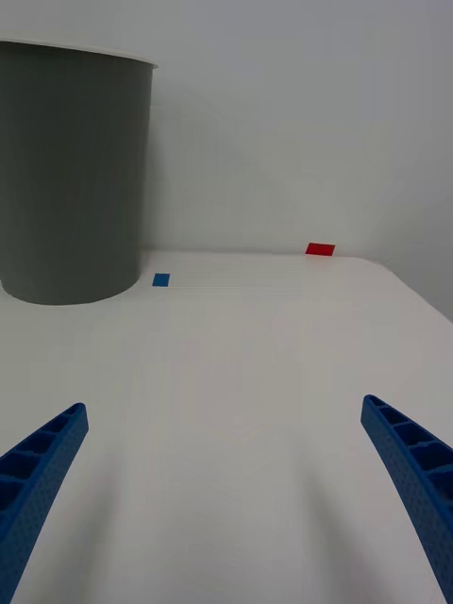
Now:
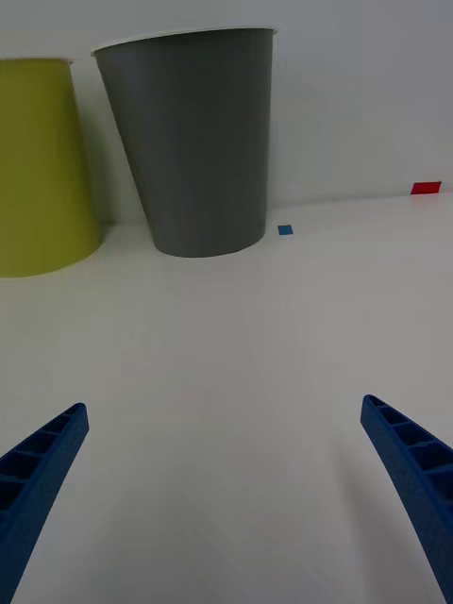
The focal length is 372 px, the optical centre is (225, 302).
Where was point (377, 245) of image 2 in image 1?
[251, 312]
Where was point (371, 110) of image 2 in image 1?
[270, 164]
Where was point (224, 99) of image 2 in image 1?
[79, 129]
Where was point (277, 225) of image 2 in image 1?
[155, 272]
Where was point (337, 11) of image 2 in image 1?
[239, 59]
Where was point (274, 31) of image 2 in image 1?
[153, 66]
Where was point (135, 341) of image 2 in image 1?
out of view
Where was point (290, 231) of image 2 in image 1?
[168, 280]
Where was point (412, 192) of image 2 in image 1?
[307, 251]
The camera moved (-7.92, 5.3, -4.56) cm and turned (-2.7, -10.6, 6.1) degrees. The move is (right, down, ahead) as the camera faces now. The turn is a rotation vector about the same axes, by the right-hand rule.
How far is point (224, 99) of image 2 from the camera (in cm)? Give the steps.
Same point in image 1: (79, 129)
Lens distortion: small
Corrected for the turn = (79, 129) rotated by (2.7, 10.6, -6.1) degrees = (134, 130)
Parallax in x = 134 - 224 = -90 px
Pixels from centre = 134 - 225 = -91 px
Depth = (focal length × move right - pixels from centre × move ahead) / parallax = (372 × (-7.92) - (-91) × (-4.56)) / (-90) = (-2946.24 - 414.96) / (-90) = -3361.2 / (-90) = 37.3 cm
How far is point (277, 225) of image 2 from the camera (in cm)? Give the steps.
Same point in image 1: (155, 272)
Lens distortion: small
Corrected for the turn = (155, 272) rotated by (2.7, 10.6, -6.1) degrees = (221, 259)
Parallax in x = 221 - 277 = -56 px
Pixels from centre = 221 - 225 = -4 px
Depth = (focal length × move right - pixels from centre × move ahead) / parallax = (372 × (-7.92) - (-4) × (-4.56)) / (-56) = (-2946.24 - 18.24) / (-56) = -2964.48 / (-56) = 52.9 cm
